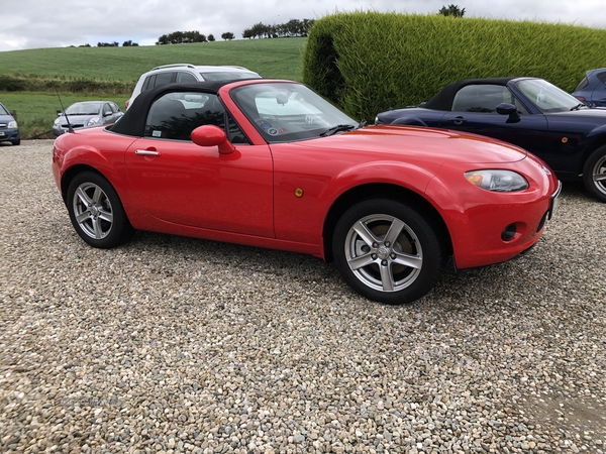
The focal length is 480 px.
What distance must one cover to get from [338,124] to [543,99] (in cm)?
375

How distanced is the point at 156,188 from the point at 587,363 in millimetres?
3161

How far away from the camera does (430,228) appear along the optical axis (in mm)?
2951

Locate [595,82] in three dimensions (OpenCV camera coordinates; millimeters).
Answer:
(5157, -2556, 8531)

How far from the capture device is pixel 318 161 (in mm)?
3227

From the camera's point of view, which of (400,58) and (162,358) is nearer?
(162,358)

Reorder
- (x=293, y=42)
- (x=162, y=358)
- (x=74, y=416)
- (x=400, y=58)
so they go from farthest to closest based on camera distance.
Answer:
(x=293, y=42)
(x=400, y=58)
(x=162, y=358)
(x=74, y=416)

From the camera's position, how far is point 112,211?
13.8 ft

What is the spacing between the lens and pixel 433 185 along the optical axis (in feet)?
9.45

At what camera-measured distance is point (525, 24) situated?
41.5 ft

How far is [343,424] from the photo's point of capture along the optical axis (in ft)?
7.06

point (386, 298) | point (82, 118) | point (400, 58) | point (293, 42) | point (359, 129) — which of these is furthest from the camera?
point (293, 42)

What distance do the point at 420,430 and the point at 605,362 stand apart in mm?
1168

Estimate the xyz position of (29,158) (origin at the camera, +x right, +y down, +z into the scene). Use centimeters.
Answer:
(-637, -159, 1128)

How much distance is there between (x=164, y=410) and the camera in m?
2.27

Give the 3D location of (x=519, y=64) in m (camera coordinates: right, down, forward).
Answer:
(5.39, -4.06, 12.03)

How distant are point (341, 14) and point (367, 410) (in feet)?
35.0

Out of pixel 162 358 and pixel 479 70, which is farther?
pixel 479 70

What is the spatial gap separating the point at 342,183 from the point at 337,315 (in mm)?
852

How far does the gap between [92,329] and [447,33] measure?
429 inches

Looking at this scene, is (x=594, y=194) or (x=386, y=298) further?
(x=594, y=194)

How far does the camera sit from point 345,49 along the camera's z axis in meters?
11.0

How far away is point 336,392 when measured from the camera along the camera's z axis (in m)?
2.37
